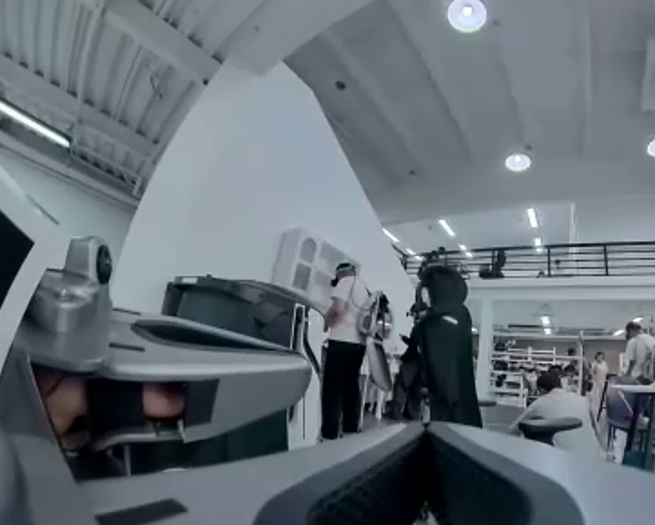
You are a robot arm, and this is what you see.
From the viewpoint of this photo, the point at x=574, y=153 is 4.15 metres away.
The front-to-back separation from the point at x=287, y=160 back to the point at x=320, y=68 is 2.17 metres.
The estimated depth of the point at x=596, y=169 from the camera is 3.92 metres.
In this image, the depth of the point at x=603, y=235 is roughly 3.82 metres.
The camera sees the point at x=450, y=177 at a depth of 6.32 metres.
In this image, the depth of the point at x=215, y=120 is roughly 1.82 metres.
